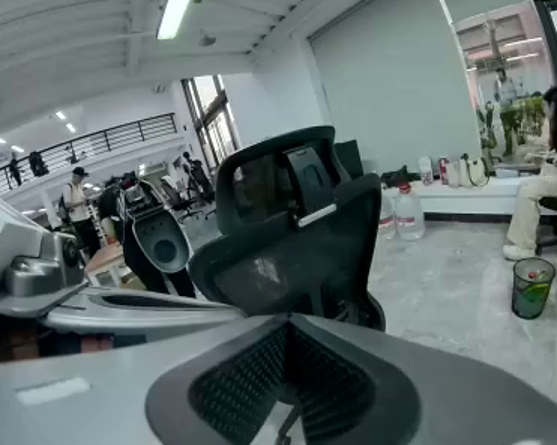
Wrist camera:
- Is it the spot at pixel (457,15) or the spot at pixel (322,245) that's closer to the camera?
= spot at pixel (322,245)
- Could you estimate how far the spot at pixel (340,77) is from the camera (m)? Just the number.
= 2.44
- What distance separates the spot at pixel (322,245) from the spot at pixel (203,63) (m)? Just the number.
= 3.43
- Range to the spot at pixel (203,63) (m)? Just the number.
= 2.77
- the camera and the spot at pixel (385,39) more than 1.4 metres apart? (Y/N)
= Y.
- Need depth of the spot at pixel (430,90) from the camera. Use m. Just the number.
= 1.75
- I'd like to know the distance between the spot at pixel (340,77) and the spot at pixel (430,90). Use m. Just the number.
= 1.14
- The spot at pixel (222,62) — depth (m)? Just the number.
= 2.93
